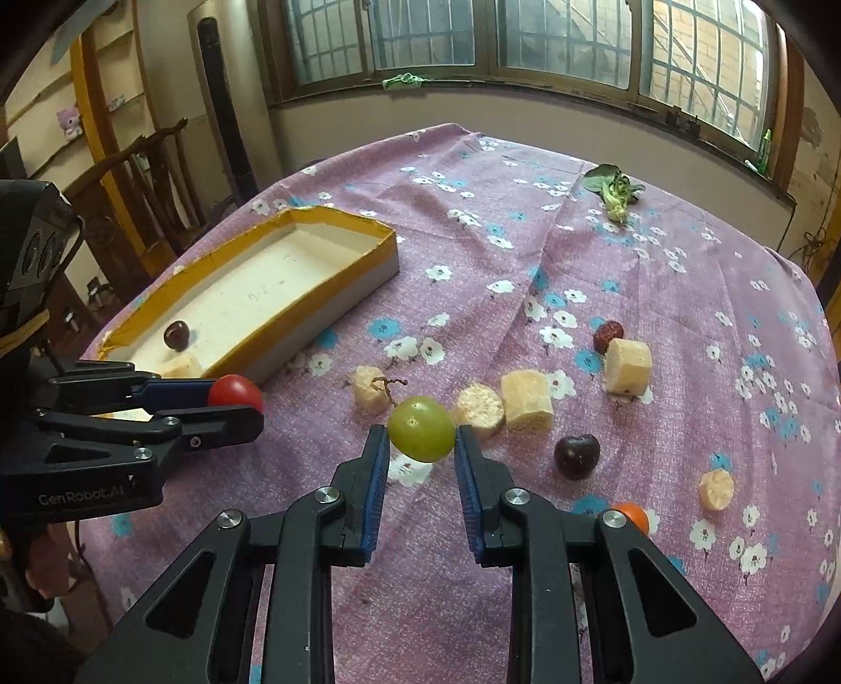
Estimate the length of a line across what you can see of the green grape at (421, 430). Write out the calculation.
Physical size ≈ 2.4 cm
Endpoints: (410, 457), (435, 398)
Size in pixels = sqrt((435 - 410)^2 + (457 - 398)^2) = 64 px
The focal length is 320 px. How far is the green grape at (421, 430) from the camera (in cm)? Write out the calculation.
Depth = focal length * physical size / size in pixels = 320 * 2.4 / 64 = 12.0 cm
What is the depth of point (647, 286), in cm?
26.7
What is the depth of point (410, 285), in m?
0.28
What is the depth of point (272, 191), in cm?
39.1
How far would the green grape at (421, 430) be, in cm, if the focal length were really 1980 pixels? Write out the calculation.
Depth = focal length * physical size / size in pixels = 1980 * 2.4 / 64 = 74.2 cm
